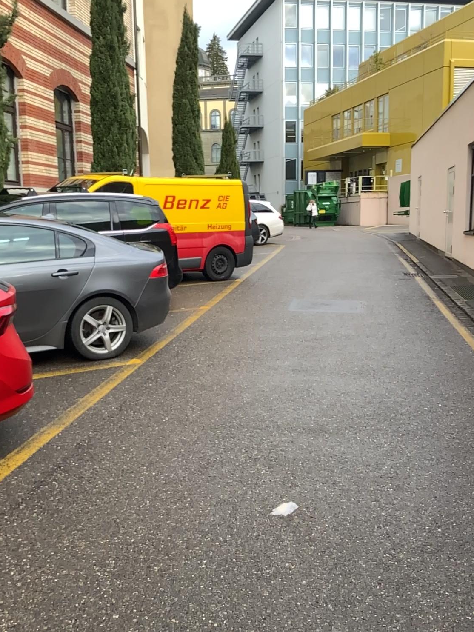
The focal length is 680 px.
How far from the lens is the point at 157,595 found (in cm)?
267

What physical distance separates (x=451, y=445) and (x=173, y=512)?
1868 millimetres

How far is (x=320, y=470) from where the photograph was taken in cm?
391

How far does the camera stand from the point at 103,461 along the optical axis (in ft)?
13.2

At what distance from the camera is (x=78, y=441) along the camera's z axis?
4330 millimetres

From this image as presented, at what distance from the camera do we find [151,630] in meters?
2.46

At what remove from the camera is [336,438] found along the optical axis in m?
4.39

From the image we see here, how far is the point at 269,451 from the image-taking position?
420 cm

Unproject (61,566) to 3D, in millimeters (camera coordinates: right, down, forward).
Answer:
(-745, 1068, 2878)

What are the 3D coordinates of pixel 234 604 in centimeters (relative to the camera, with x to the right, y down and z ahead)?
(-1, 111, 262)

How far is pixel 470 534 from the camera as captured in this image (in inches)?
125

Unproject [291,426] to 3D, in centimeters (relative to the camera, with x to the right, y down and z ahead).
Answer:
(37, 75, 462)

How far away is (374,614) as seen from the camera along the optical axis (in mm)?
2573
